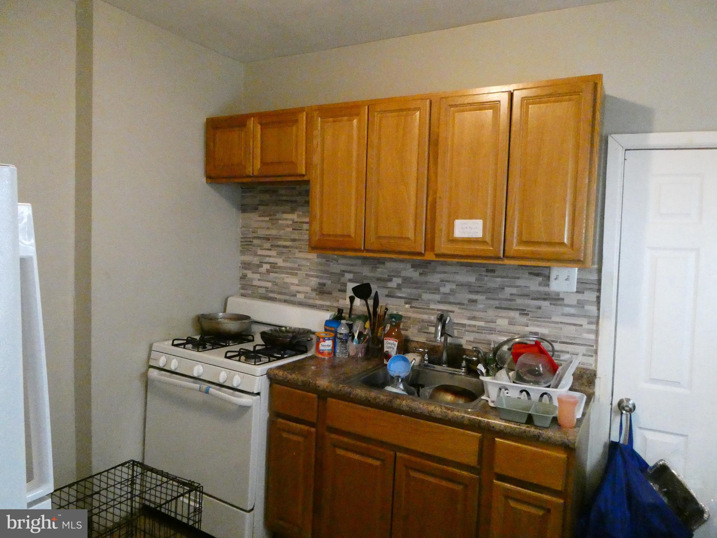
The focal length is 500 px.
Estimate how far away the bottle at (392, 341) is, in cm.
266.6
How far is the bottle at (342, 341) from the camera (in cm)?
275.3
